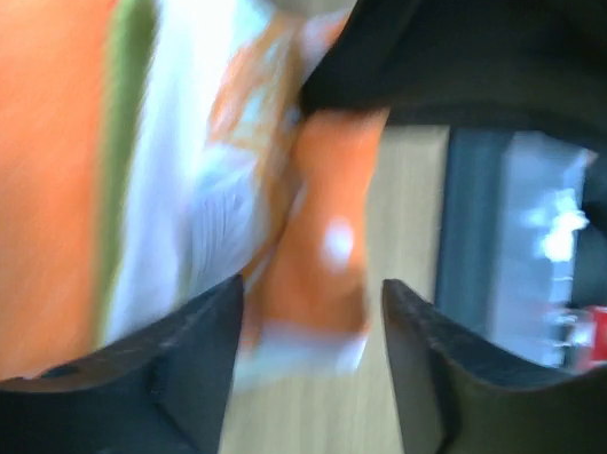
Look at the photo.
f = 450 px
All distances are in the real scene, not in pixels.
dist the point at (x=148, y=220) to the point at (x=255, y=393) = 0.093 metres.
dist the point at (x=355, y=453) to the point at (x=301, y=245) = 0.156 metres.
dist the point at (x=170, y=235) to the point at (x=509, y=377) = 0.090 metres.
